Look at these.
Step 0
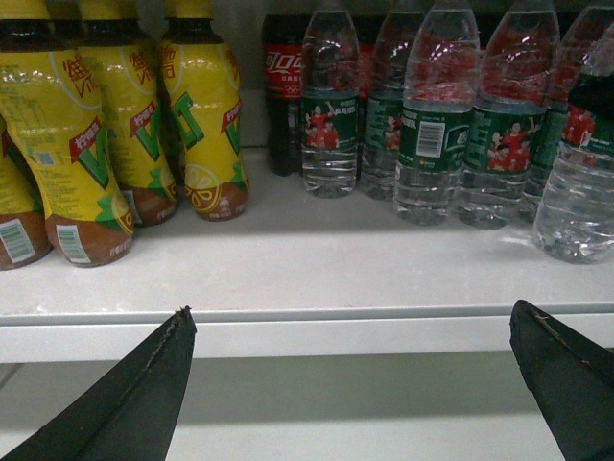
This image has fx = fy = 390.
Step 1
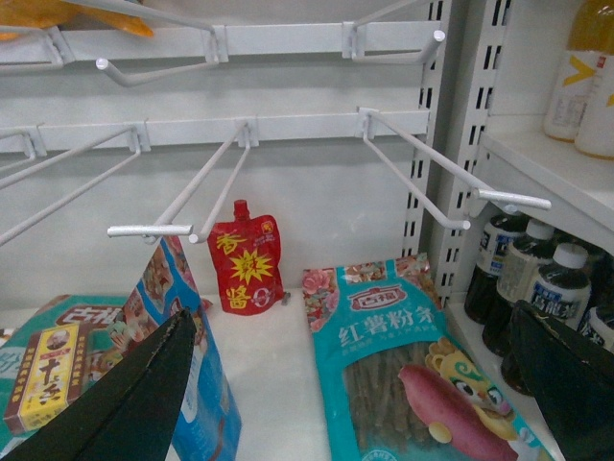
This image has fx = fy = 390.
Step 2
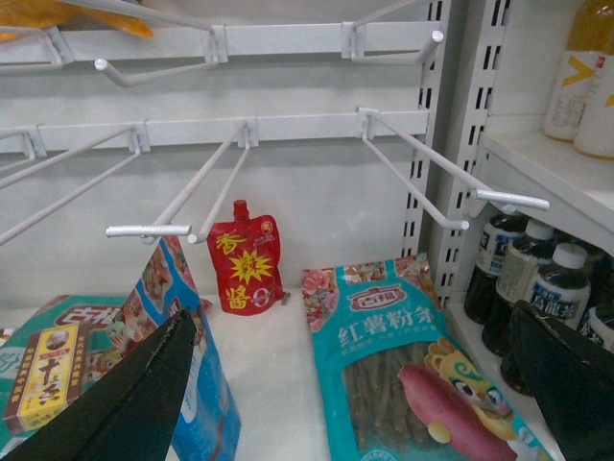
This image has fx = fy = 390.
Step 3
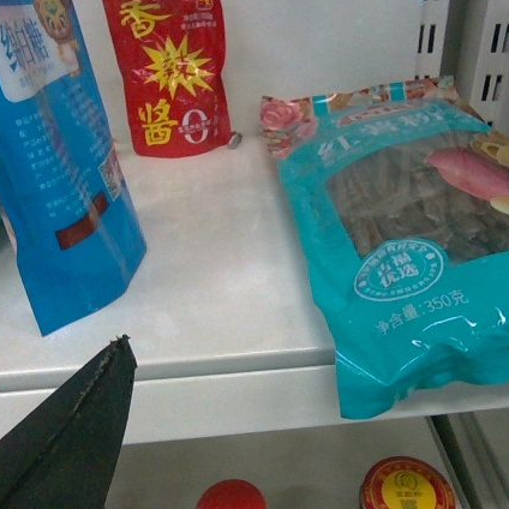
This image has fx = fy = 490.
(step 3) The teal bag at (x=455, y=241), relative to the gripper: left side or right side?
right
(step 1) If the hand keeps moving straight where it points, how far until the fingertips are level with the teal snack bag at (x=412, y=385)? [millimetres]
about 192 mm
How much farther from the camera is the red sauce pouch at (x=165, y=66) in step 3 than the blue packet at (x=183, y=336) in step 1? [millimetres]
326 mm
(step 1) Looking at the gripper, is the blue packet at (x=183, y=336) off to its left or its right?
left
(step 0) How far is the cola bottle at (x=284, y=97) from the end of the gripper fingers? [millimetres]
about 402 mm
